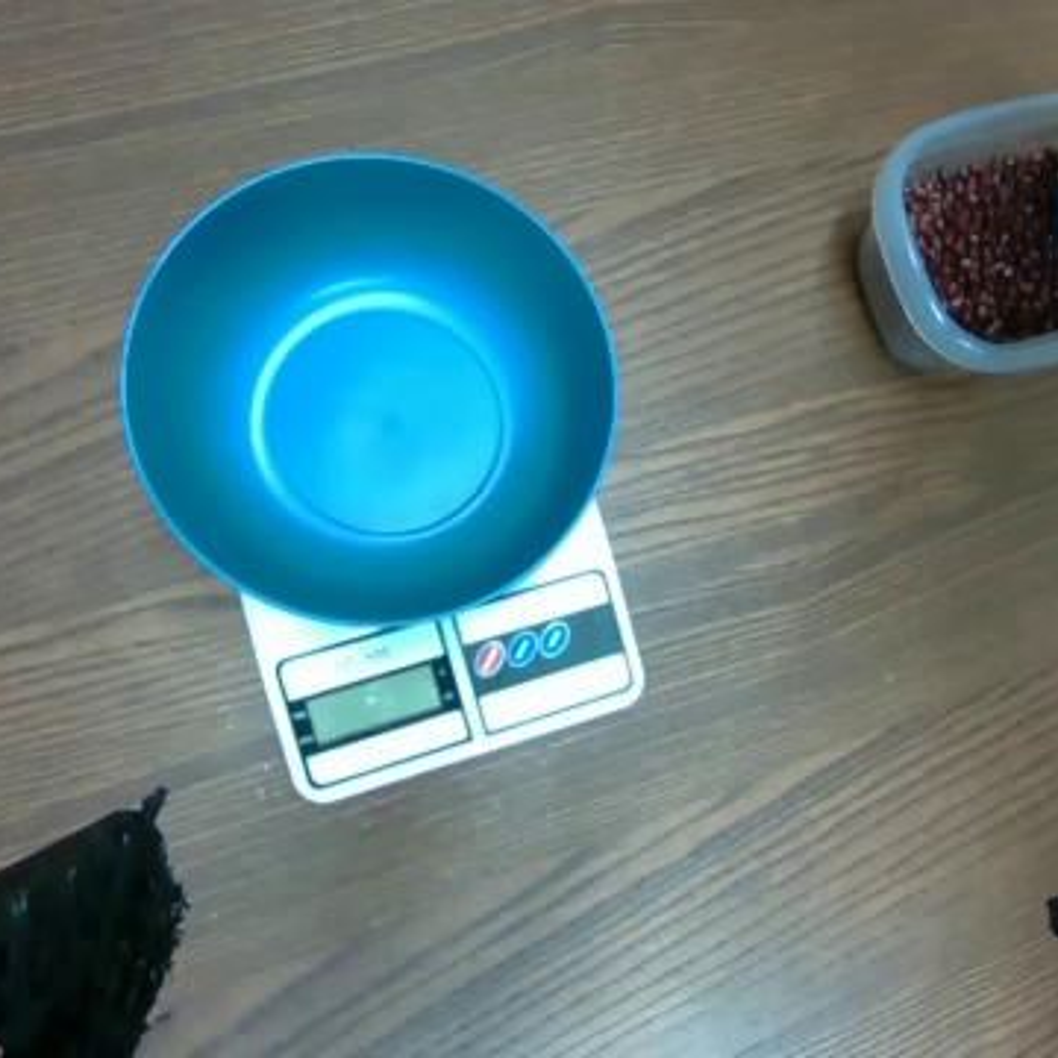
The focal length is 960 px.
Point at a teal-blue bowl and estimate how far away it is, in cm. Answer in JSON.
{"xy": [368, 383], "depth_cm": 39.5}
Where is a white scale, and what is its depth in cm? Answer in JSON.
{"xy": [448, 674], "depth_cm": 40.2}
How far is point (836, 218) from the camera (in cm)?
48.7
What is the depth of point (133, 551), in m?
0.399
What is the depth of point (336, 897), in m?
0.400
